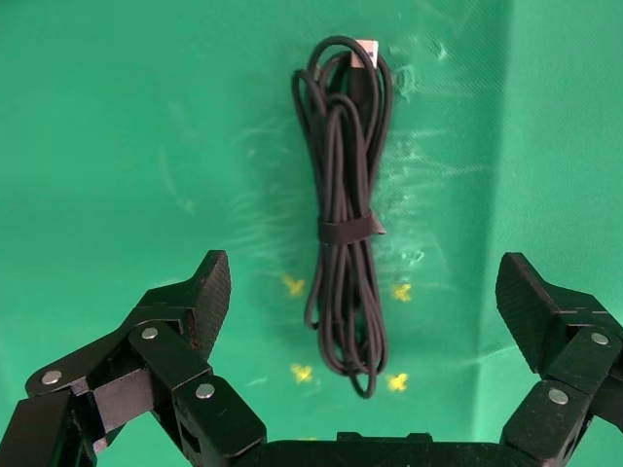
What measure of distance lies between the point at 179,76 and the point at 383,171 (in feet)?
0.381

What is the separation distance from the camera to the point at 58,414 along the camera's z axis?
0.085m

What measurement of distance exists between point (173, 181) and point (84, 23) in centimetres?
8.9

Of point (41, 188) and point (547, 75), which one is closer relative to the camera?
point (547, 75)

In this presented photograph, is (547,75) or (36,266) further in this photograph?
(36,266)

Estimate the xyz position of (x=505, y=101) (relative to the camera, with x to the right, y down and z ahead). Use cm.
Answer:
(9.4, -6.4, 19.9)

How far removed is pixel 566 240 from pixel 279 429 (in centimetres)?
20.9

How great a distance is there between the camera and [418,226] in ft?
0.734

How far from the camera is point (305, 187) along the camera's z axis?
229mm

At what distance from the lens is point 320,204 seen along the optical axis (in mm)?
225

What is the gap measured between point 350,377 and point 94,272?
16.8 cm

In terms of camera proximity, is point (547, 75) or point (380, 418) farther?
point (380, 418)

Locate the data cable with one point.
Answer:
(348, 214)

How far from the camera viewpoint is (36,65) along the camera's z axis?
0.235 meters

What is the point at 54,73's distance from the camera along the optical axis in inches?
9.24

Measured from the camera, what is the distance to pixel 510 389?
24.6 centimetres

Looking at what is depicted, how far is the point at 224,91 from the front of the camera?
0.222 metres

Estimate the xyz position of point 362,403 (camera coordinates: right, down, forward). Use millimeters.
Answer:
(32, 107, 263)
